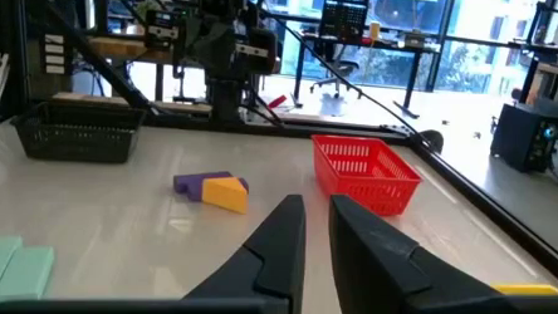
Point x=258, y=42 lies at roughly 56.1 cm from the camera.
distance from point x=486, y=38 to point x=96, y=284 is roughly 488.2 cm
The depth of point x=45, y=69 exceeds that of point x=397, y=249 by 68.7 cm.
The distance separating point x=258, y=42 and point x=13, y=96 is roughly 44.2 cm.
From the viewpoint of this photo, point x=13, y=96 is 69.0 cm away.
Along the camera's viewing axis, point x=543, y=67 is 337.4 cm out.
From the camera's viewpoint, the closer of point x=486, y=38 and point x=96, y=284 is point x=96, y=284.
The actual distance between point x=543, y=67 and point x=45, y=69 is close to 378.6 cm.
